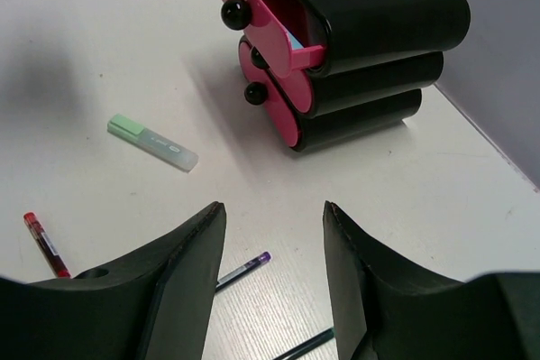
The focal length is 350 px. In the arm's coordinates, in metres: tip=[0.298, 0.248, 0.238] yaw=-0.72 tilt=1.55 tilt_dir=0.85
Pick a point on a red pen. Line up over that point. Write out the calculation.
Red pen: pixel (31, 221)
Going straight down, the gripper lands at: (237, 337)
Gap right in the image ≈ -0.213 m
Gap up in the image ≈ 0.093 m
Image right, in the arm's axes = (cos(yaw), sin(yaw)) = (cos(-0.72), sin(-0.72)) = (0.752, -0.659)
Image up, in the arm's axes = (-sin(yaw), cos(yaw)) = (0.659, 0.752)
Move = gap right × image right + gap up × image up = -0.213 × (0.752, -0.659) + 0.093 × (0.659, 0.752) = (-0.099, 0.210) m
Goal = tip + move = (0.298, 0.248) + (-0.099, 0.210) = (0.199, 0.458) m
Distance to move = √((-0.099)² + 0.210²) = 0.232 m
Lined up before moving (within 0.02 m)? 0.232 ≥ 0.02, so no
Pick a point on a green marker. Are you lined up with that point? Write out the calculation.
Green marker: pixel (124, 128)
Going straight down, the gripper lands at: (237, 337)
Gap right in the image ≈ -0.155 m
Gap up in the image ≈ 0.216 m
Image right, in the arm's axes = (cos(yaw), sin(yaw)) = (cos(-0.72), sin(-0.72)) = (0.752, -0.659)
Image up, in the arm's axes = (-sin(yaw), cos(yaw)) = (0.659, 0.752)
Move = gap right × image right + gap up × image up = -0.155 × (0.752, -0.659) + 0.216 × (0.659, 0.752) = (0.026, 0.265) m
Goal = tip + move = (0.298, 0.248) + (0.026, 0.265) = (0.324, 0.513) m
Distance to move = √(0.026² + 0.265²) = 0.266 m
Lined up (within 0.02 m)? 0.266 ≥ 0.02, so no
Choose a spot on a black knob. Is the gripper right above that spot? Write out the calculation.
Black knob: pixel (235, 11)
Going straight down, the gripper lands at: (237, 337)
Gap right in the image ≈ -0.038 m
Gap up in the image ≈ 0.255 m
Image right, in the arm's axes = (cos(yaw), sin(yaw)) = (cos(-0.72), sin(-0.72)) = (0.752, -0.659)
Image up, in the arm's axes = (-sin(yaw), cos(yaw)) = (0.659, 0.752)
Move = gap right × image right + gap up × image up = -0.038 × (0.752, -0.659) + 0.255 × (0.659, 0.752) = (0.139, 0.217) m
Goal = tip + move = (0.298, 0.248) + (0.139, 0.217) = (0.437, 0.465) m
Distance to move = √(0.139² + 0.217²) = 0.258 m
Lined up (within 0.02 m)? 0.258 ≥ 0.02, so no
